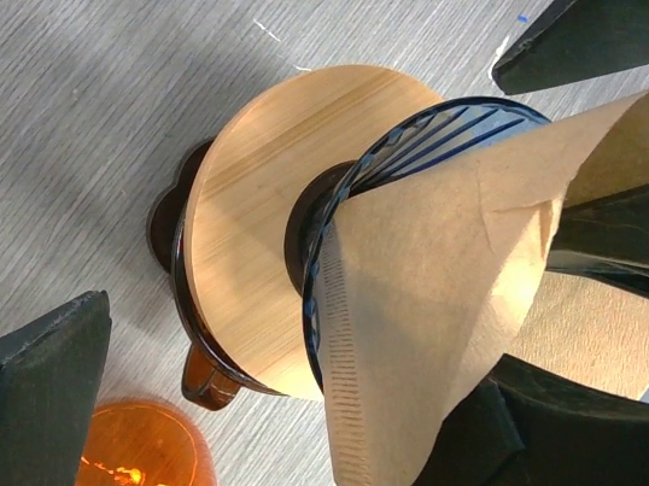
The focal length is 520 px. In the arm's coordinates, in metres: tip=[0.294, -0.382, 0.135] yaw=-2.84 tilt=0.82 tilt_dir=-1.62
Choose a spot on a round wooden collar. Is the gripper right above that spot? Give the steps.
Round wooden collar: at (259, 228)
Spot straight below the gripper: (221, 290)
Gap right in the image: about 0.014 m
Gap up in the image: about 0.020 m
Image right, in the arm's axes = (cos(yaw), sin(yaw)) = (cos(-2.84), sin(-2.84)) = (-0.955, -0.297)
Image up, in the arm's axes = (-sin(yaw), cos(yaw)) = (0.297, -0.955)
Move = gap right * image right + gap up * image up = 0.014 * (-0.955, -0.297) + 0.020 * (0.297, -0.955) = (-0.007, -0.023) m
New position = tip + move = (0.294, -0.382) + (-0.007, -0.023) = (0.287, -0.405) m
Length of the move = sqrt((-0.007)^2 + (-0.023)^2) = 0.024 m
Lined up (within 0.02 m)? 0.024 >= 0.02, so no
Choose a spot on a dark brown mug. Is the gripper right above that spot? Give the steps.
Dark brown mug: at (205, 373)
Spot straight below the gripper: (221, 290)
Gap right in the image: about 0.003 m
Gap up in the image: about -0.039 m
Image right, in the arm's axes = (cos(yaw), sin(yaw)) = (cos(-2.84), sin(-2.84)) = (-0.955, -0.297)
Image up, in the arm's axes = (-sin(yaw), cos(yaw)) = (0.297, -0.955)
Move = gap right * image right + gap up * image up = 0.003 * (-0.955, -0.297) + (-0.039) * (0.297, -0.955) = (-0.014, 0.036) m
New position = tip + move = (0.294, -0.382) + (-0.014, 0.036) = (0.280, -0.346) m
Length of the move = sqrt((-0.014)^2 + 0.036^2) = 0.039 m
Lined up (within 0.02 m)? 0.039 >= 0.02, so no
